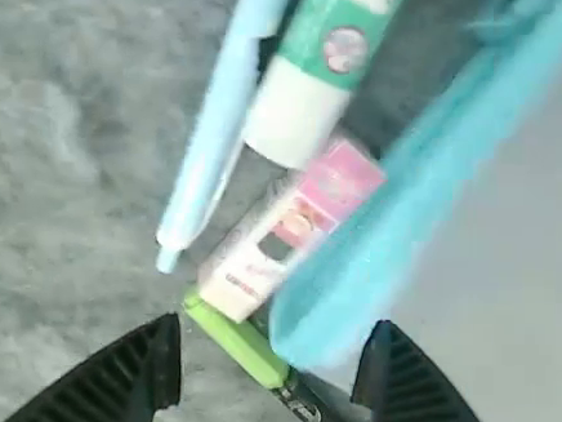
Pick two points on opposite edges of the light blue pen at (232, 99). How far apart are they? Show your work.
Physical size ≈ 1.2 cm
Opposite edges: (206, 90), (250, 106)
Apparent size = √((250 - 206)² + (106 - 90)²) = 47 px
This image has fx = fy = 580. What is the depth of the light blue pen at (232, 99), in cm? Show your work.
Depth = focal length × physical size / apparent size = 580 × 1.2 / 47 = 14.8 cm
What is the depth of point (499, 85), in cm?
13.1
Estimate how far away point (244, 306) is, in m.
0.164
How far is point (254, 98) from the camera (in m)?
0.141
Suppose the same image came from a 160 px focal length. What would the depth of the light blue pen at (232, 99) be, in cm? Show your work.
Depth = focal length × physical size / apparent size = 160 × 1.2 / 47 = 4.1 cm
